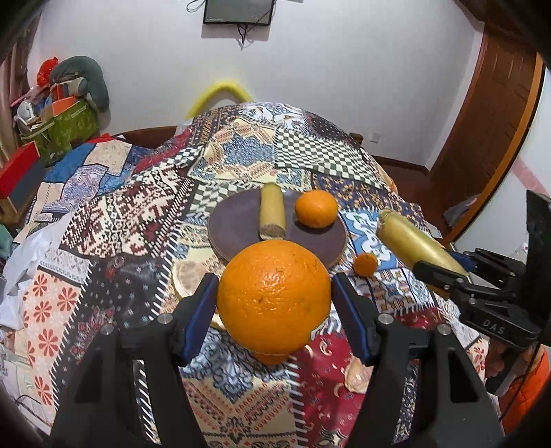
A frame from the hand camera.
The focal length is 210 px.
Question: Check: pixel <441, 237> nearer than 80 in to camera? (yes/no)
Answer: yes

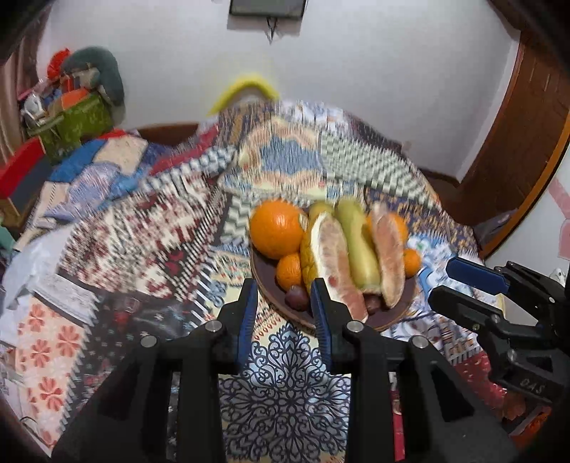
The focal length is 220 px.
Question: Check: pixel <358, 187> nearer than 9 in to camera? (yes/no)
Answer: no

